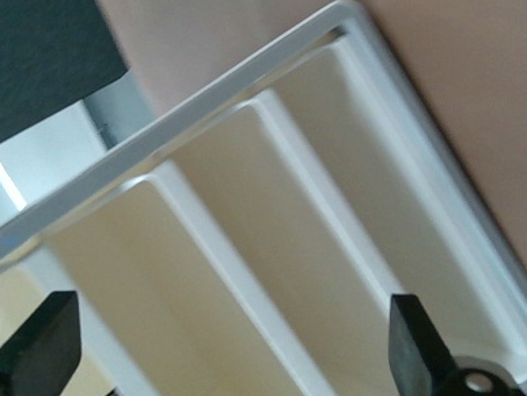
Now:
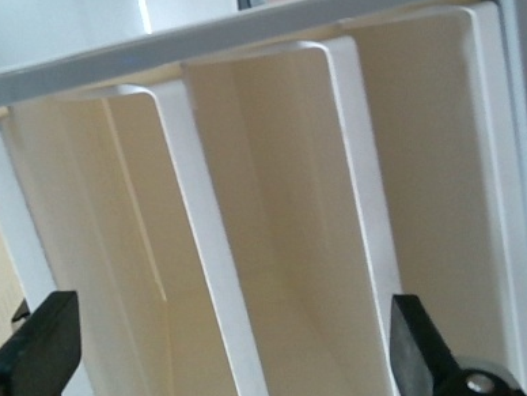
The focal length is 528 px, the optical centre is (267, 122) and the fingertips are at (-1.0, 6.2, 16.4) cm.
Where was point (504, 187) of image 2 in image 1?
[416, 160]
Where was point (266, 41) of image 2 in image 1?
[207, 116]
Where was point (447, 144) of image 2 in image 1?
[358, 147]
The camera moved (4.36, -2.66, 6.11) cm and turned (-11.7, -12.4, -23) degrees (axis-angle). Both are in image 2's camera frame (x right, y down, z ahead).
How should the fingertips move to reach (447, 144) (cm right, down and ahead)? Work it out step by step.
Match in image 1: (358, 147)
Lens distortion: small
With the camera's turn undone = (358, 147) rotated by (11.7, 12.4, 23) degrees = (484, 99)
Disparity in y = 99 - 144 = -45 px
Pixels from centre = 99 - 122 = -23 px
Depth = (focal length * move down - pixels from centre * move ahead) / disparity = (528 * (-2.66) - (-23) * 6.11) / (-45) = (-1404.48 - (-140.53)) / (-45) = -1263.95 / (-45) = 28.1 cm
Right of the camera = (x - centre x) * depth / focal length = (447 - 267) * 28.1 / 528 = 9.6 cm
Down from the camera = (y - centre y) * depth / focal length = (144 - 122) * 28.1 / 528 = 1.2 cm
From the fingertips = (right, down, depth) - fingertips = (9.6, 1.2, 28.1) - (-1.0, 6.2, 16.4) = (10.6, -5.0, 11.7) cm
If I closed now, would that point be between the fingertips? no
